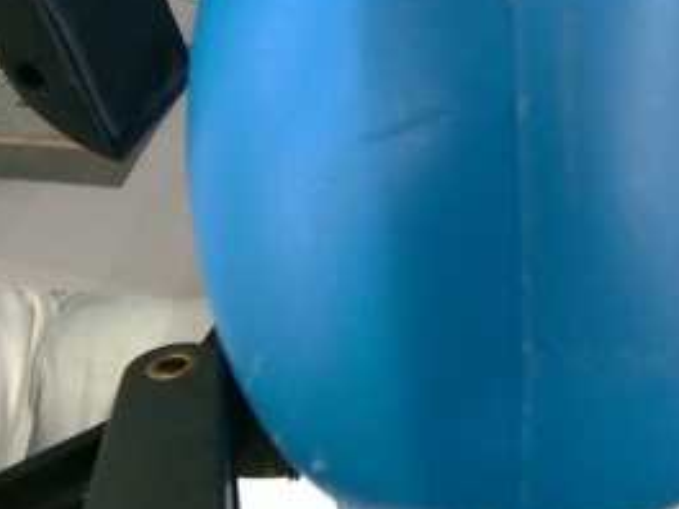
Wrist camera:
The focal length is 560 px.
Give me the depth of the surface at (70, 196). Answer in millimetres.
Close to 1286 millimetres.
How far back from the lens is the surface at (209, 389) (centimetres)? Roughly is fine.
I'd estimate 8 centimetres.
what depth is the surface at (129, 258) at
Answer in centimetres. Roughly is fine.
Looks like 115 centimetres.
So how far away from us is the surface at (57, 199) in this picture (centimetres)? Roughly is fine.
129 centimetres from the camera.
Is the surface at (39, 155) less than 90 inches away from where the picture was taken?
Yes.
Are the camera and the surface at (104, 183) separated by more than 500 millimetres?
Yes.
